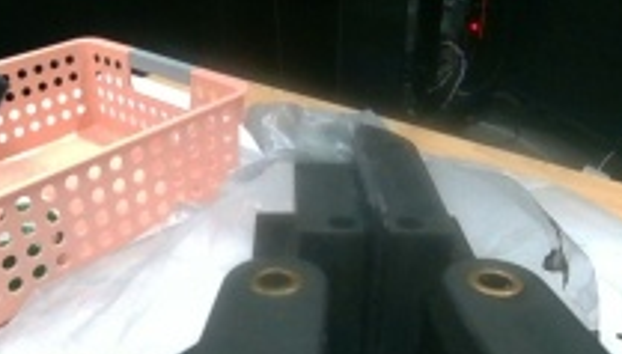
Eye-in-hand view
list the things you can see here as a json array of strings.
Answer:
["pink plastic basket", "black gripper", "crinkled plastic sheeting", "wooden table edge", "small red light"]
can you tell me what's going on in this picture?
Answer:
a dark gripper reaches in from the bottom of the view over a surface covered with crinkled, pale plastic. a pink plastic basket full of holes sits on the left. the background is mostly dark, with a small red light near the top right.
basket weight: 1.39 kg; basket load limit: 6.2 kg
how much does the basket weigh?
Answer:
1.39 kg
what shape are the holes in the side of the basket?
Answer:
round
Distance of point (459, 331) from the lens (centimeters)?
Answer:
6.9 centimetres
